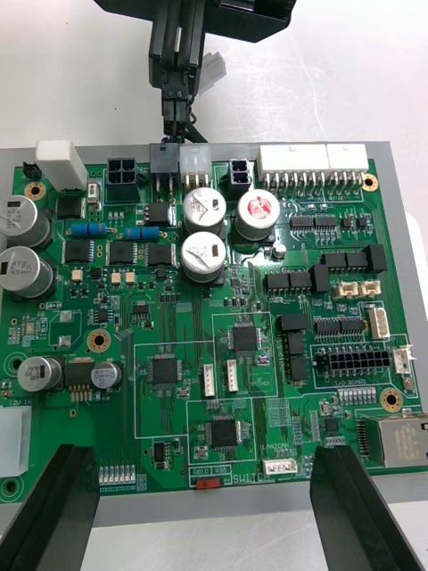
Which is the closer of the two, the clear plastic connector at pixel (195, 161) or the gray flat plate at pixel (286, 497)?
gray flat plate
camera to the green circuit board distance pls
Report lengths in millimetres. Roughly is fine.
138
